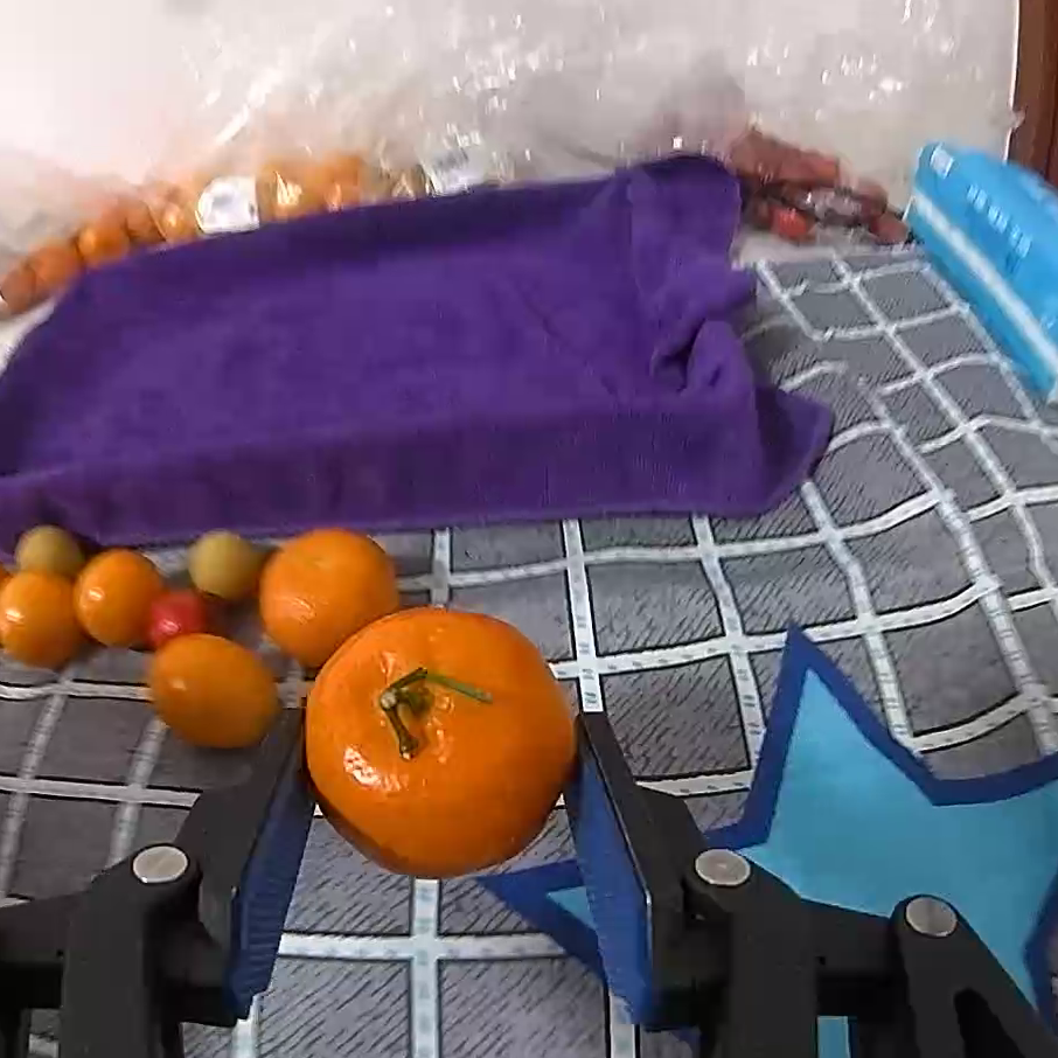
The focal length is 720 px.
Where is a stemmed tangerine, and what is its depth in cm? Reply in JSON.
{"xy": [440, 742], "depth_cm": 9.5}
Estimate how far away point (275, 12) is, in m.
0.37
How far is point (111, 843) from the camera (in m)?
0.17
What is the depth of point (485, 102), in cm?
36.5
